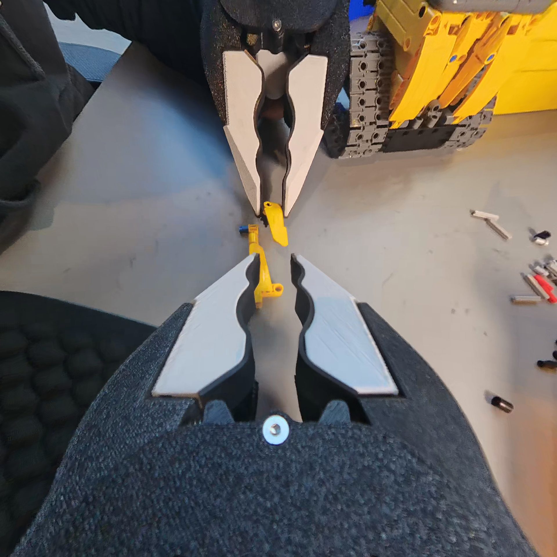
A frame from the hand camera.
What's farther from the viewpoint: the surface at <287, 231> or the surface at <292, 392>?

the surface at <287, 231>

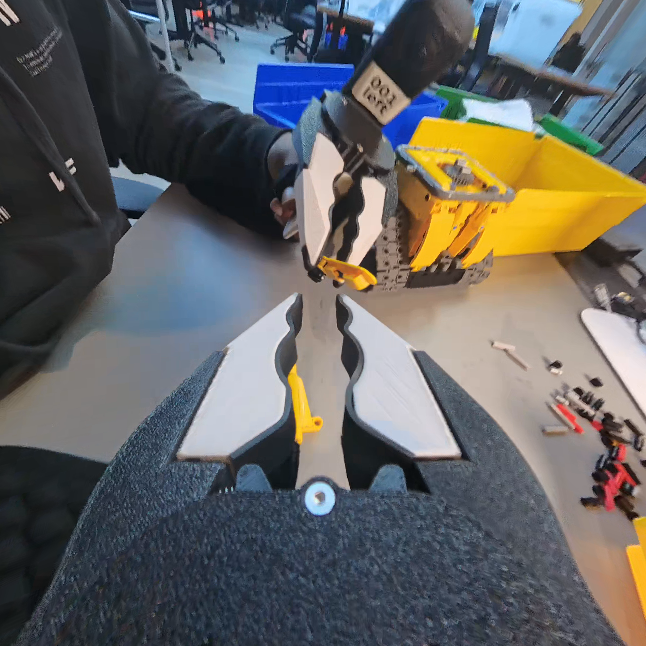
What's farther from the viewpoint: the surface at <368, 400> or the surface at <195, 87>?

the surface at <195, 87>

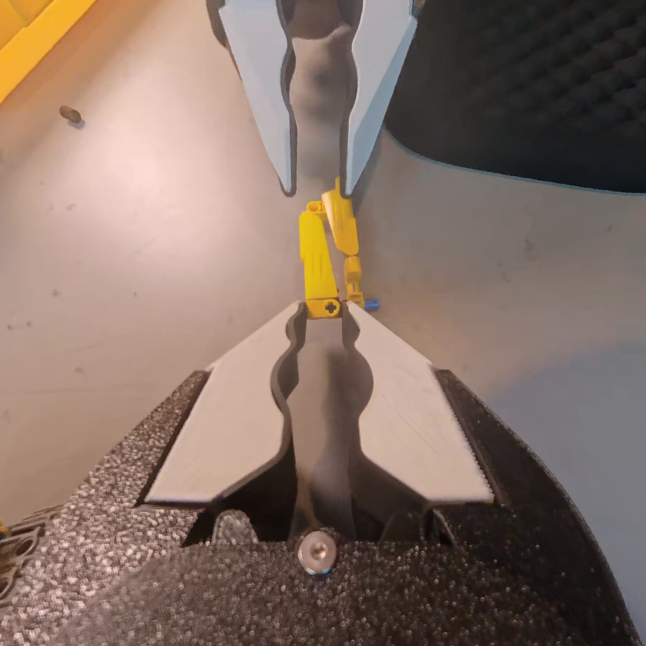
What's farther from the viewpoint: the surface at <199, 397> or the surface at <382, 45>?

the surface at <382, 45>

